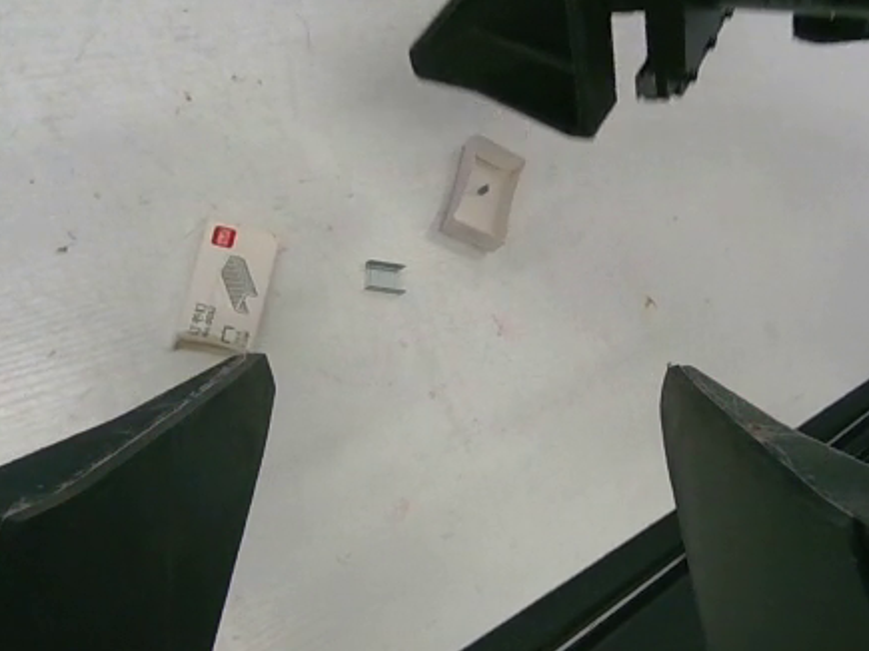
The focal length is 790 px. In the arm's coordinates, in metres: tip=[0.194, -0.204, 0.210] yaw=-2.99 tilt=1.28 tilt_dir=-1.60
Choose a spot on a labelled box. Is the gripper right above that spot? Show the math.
Labelled box: at (228, 286)
Spot straight below the gripper: (224, 471)
Gap right in the picture ≈ -0.012 m
Gap up in the picture ≈ 0.069 m
Picture right, in the arm's axes = (cos(yaw), sin(yaw)) = (cos(-2.99), sin(-2.99)) = (-0.989, -0.151)
Picture up, in the arm's axes = (-sin(yaw), cos(yaw)) = (0.151, -0.989)
Move = gap right * picture right + gap up * picture up = -0.012 * (-0.989, -0.151) + 0.069 * (0.151, -0.989) = (0.022, -0.066) m
New position = tip + move = (0.194, -0.204) + (0.022, -0.066) = (0.216, -0.270) m
Length of the move = sqrt(0.022^2 + (-0.066)^2) = 0.070 m
Lined up (within 0.02 m)? 0.070 >= 0.02, so no
